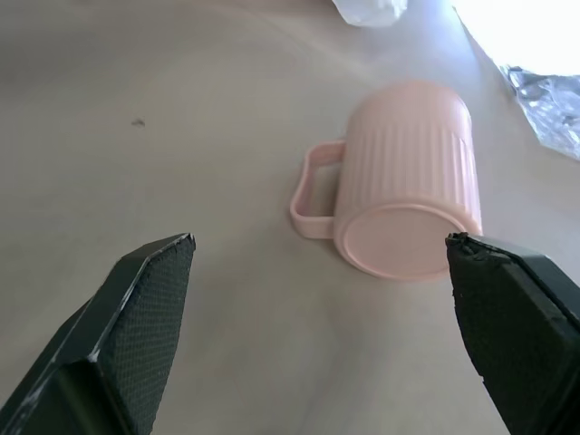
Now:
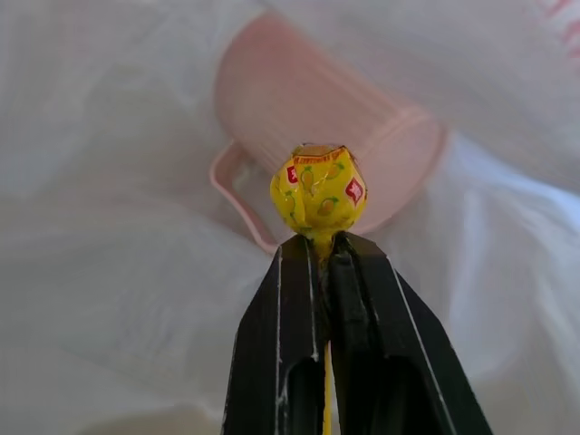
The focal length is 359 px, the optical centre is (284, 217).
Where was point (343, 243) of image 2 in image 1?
on the gripper
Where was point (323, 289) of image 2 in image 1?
on the gripper
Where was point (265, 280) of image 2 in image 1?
on the gripper
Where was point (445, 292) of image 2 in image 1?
[292, 65]
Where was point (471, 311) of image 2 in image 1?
[302, 70]
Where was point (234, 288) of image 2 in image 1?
[193, 49]
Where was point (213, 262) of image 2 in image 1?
[180, 40]
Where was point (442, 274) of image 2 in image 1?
[292, 60]
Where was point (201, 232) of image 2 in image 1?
[172, 29]
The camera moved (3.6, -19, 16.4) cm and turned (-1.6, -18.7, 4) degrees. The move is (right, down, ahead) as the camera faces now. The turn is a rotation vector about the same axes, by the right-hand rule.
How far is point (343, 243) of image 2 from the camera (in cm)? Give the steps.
In image 1: it moves with the camera, so can't triangulate
Estimated depth ≈ 8.7 cm
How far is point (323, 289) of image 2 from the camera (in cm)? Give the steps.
In image 1: it moves with the camera, so can't triangulate
Estimated depth ≈ 7.5 cm
